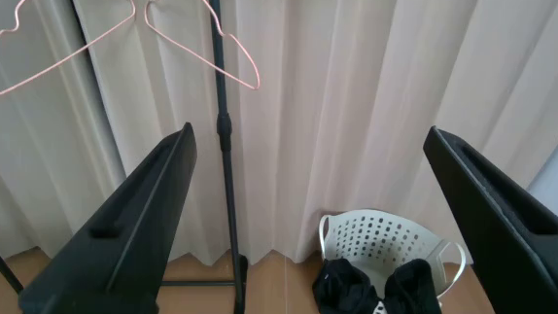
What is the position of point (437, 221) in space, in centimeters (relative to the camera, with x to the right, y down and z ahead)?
(61.8, 24.9, 121.5)

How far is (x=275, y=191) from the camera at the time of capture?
1.203 metres

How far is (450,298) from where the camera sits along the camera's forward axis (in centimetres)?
128.5

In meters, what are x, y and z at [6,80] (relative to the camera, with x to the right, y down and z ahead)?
(-0.700, -0.198, 0.823)

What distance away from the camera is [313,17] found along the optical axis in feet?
2.483

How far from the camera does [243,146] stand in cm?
96.1

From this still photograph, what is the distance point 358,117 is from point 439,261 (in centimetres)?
58.7

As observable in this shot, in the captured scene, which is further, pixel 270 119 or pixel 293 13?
pixel 270 119

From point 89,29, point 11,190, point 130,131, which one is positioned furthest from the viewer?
point 11,190

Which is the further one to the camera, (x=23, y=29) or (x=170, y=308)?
(x=170, y=308)

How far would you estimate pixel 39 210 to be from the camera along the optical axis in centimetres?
118.5

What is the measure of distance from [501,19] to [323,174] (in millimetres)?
647

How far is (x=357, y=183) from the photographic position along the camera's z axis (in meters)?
1.095

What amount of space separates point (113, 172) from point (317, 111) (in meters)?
0.676

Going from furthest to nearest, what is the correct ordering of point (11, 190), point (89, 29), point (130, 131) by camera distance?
point (11, 190) → point (130, 131) → point (89, 29)

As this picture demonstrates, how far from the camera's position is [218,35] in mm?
591

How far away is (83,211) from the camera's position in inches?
45.55

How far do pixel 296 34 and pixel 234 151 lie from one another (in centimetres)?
39.8

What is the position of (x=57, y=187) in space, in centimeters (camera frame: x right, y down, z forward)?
(-72.1, 9.8, 104.7)

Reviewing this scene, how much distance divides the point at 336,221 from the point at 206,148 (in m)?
0.539

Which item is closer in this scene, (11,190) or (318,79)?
(318,79)

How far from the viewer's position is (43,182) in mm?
1112

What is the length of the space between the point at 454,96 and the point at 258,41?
55.9cm
